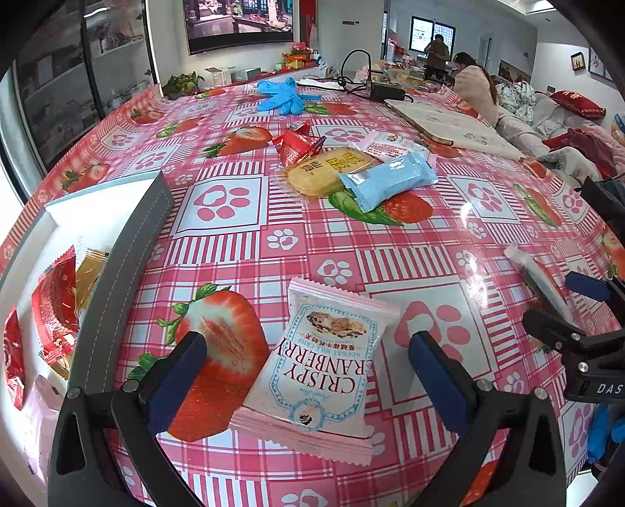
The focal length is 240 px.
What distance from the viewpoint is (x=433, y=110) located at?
1.129 feet

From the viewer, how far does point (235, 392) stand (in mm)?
96

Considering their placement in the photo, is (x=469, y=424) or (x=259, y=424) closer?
(x=469, y=424)

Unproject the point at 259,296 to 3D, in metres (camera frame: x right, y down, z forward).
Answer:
(-0.025, 0.016, 0.128)

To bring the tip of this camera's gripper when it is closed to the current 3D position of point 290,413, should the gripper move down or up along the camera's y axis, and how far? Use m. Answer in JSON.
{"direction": "down", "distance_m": 0.020}

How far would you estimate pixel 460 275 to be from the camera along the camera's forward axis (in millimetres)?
135

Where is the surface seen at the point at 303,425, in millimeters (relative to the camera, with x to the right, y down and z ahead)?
(-1, 58, 73)

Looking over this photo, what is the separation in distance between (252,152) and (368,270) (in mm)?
177

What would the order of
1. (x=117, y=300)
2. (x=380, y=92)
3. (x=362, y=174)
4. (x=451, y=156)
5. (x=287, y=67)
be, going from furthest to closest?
1. (x=287, y=67)
2. (x=380, y=92)
3. (x=451, y=156)
4. (x=362, y=174)
5. (x=117, y=300)

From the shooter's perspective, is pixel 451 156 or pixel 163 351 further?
pixel 451 156

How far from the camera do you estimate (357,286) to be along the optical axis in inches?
5.18

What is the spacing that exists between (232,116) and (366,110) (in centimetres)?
21.7

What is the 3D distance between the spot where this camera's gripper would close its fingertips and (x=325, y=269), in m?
0.036

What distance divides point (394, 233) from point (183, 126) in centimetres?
36.9

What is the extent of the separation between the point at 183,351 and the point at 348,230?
121 mm

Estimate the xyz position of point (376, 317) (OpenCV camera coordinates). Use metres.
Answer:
(0.033, 0.024, 0.108)

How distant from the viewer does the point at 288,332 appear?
0.098m

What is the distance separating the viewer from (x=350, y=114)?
1.006 feet

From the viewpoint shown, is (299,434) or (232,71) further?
(232,71)

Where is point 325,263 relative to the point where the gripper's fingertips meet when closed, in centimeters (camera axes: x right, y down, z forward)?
(1.1, -3.7, 1.1)

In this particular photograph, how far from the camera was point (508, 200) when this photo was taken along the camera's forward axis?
0.632 ft

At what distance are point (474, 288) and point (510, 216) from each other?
0.128 metres

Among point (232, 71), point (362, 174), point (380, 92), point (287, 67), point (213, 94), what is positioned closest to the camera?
point (362, 174)

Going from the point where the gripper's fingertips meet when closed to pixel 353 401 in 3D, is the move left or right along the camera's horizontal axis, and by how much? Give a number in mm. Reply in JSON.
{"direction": "right", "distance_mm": 18}

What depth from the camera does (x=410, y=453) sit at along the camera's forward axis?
77 mm

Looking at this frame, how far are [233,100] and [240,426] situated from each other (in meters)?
0.529

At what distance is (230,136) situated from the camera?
25.5cm
